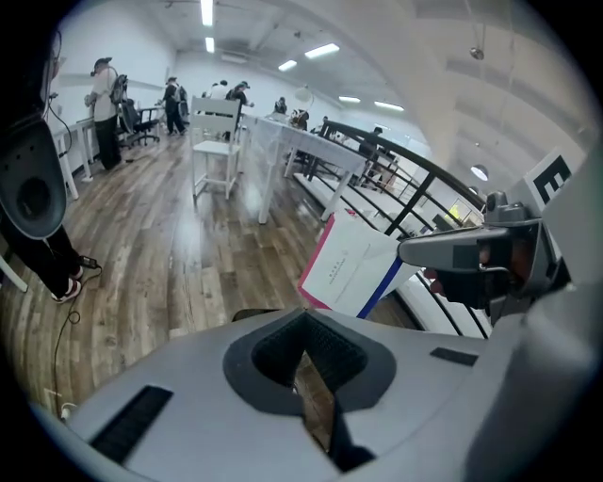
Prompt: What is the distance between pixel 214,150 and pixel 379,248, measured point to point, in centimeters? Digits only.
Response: 139.6

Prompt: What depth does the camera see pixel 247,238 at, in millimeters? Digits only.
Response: 988

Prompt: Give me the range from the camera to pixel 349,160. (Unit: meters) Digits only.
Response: 1.040

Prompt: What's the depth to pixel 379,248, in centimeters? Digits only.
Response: 14.9

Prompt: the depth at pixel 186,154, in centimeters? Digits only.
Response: 166.5

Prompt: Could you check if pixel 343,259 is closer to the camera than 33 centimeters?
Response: yes

